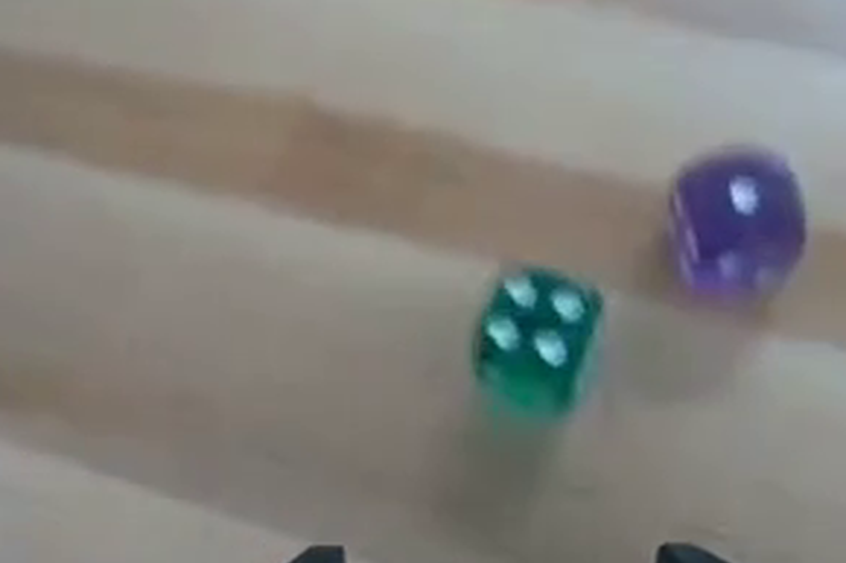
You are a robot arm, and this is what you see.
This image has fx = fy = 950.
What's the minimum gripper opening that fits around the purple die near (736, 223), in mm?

Roughly 17 mm.

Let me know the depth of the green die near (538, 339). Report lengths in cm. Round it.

Depth: 12 cm.

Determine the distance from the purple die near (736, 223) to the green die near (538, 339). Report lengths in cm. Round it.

~3 cm

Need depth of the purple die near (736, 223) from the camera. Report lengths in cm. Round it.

Around 12 cm.

